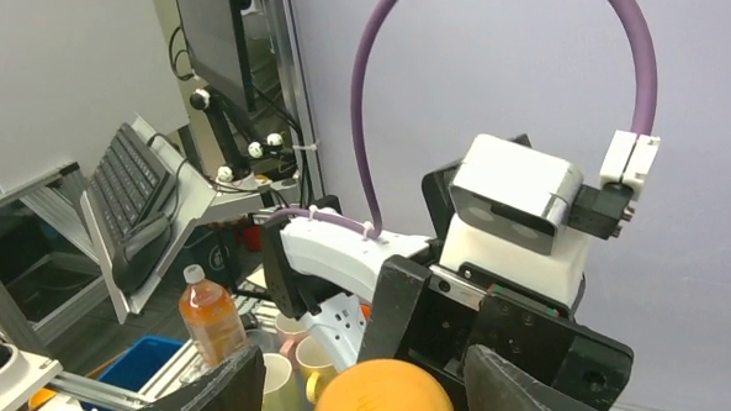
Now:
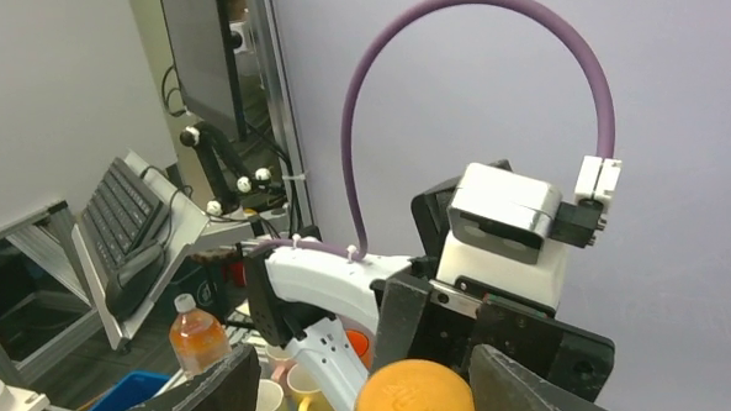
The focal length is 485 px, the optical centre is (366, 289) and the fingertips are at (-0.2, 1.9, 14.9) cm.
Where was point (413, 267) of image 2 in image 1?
[429, 249]
